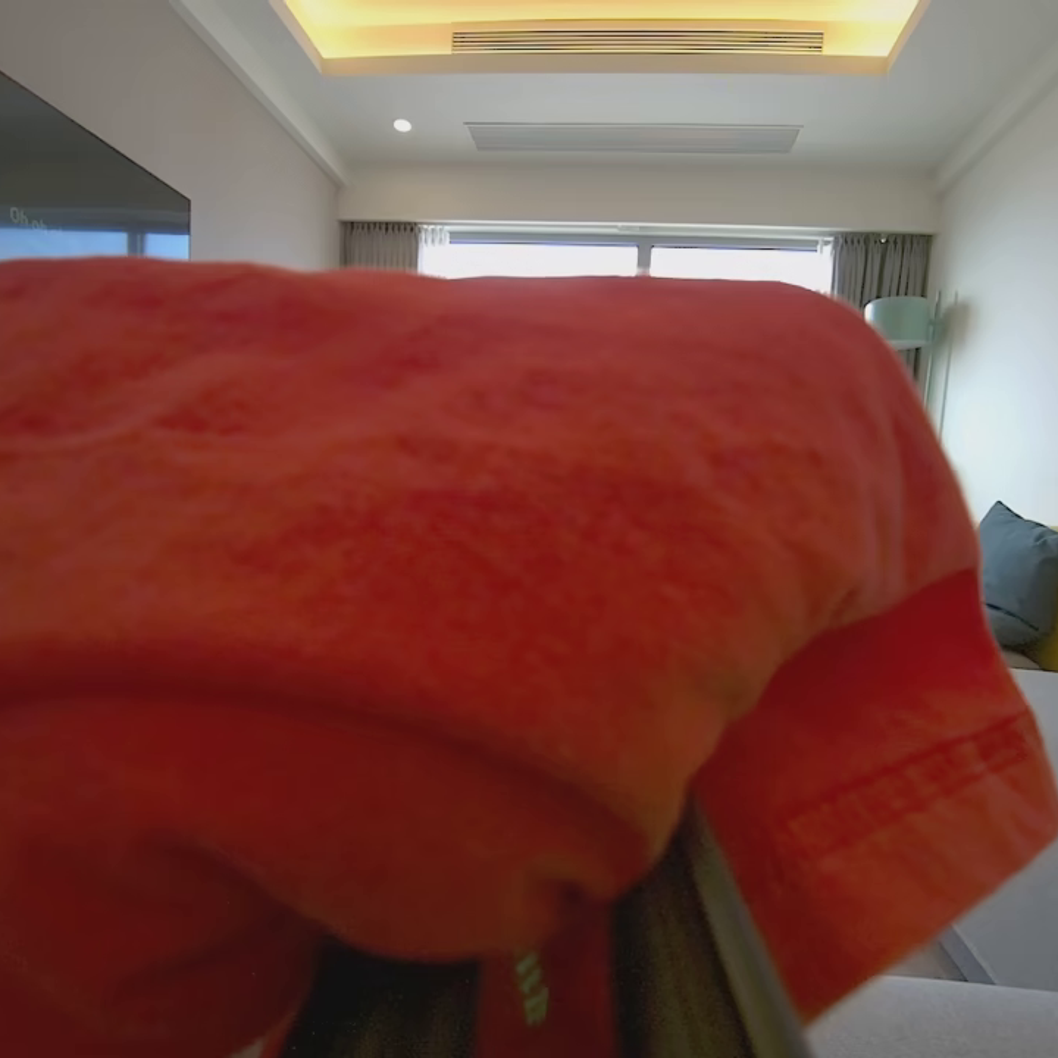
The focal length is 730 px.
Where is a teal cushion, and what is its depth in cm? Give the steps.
Position in the image: (1024, 548)
Opposite edges: (1026, 520), (1026, 647)
Span in the image = 647 - 520 = 127 px
Actual span ≈ 29.0 cm
Depth = focal length × actual span / span in the image = 730 × 29.0 / 127 = 166.7 cm
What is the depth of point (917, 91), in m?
2.62
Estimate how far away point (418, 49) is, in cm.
247.5
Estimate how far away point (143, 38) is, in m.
2.00
